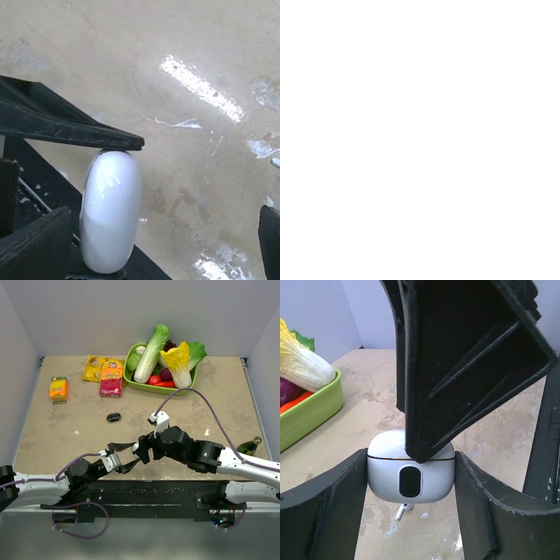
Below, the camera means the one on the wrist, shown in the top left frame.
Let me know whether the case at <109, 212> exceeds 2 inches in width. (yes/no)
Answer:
no
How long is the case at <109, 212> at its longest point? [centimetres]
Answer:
5 centimetres
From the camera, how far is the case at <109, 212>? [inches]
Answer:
6 inches
